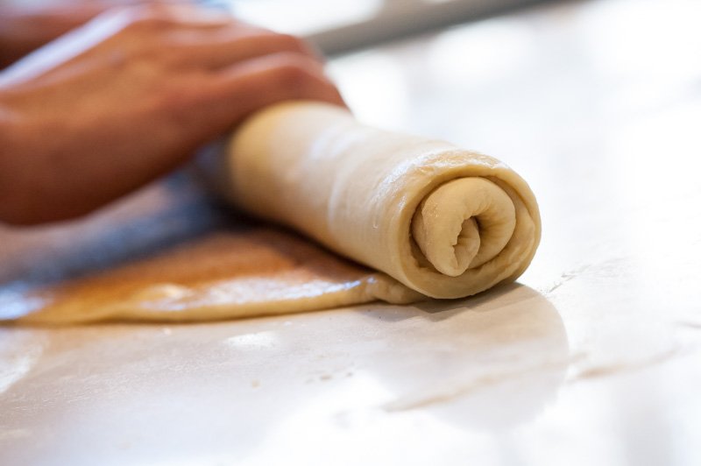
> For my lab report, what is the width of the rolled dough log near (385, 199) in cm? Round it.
roughly 6 cm
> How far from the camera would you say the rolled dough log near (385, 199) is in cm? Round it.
roughly 60 cm
